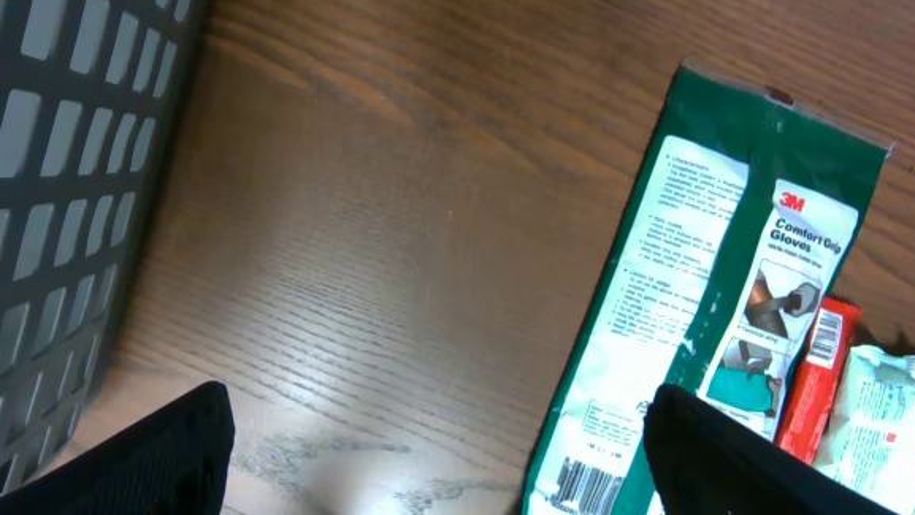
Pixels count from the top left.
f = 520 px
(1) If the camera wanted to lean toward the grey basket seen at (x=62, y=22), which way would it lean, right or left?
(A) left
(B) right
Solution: A
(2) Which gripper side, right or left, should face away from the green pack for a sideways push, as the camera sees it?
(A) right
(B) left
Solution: B
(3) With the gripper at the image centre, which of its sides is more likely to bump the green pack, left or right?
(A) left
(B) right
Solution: B
